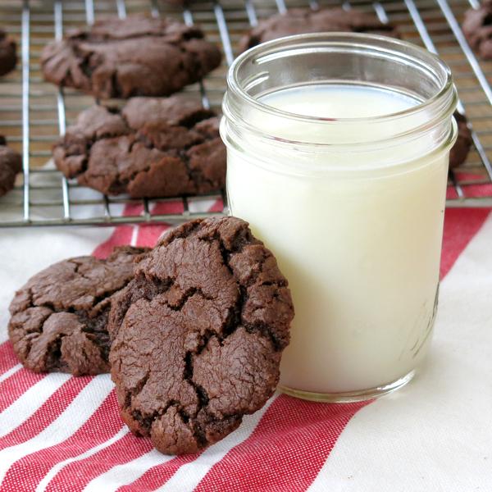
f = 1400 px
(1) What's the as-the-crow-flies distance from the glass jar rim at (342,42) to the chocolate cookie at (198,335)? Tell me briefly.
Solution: My estimate is 10.3 cm.
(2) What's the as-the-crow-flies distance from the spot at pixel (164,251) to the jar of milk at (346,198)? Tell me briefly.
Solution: My estimate is 5.8 cm.
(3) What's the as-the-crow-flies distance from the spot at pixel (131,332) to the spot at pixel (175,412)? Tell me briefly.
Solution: My estimate is 3.0 cm.
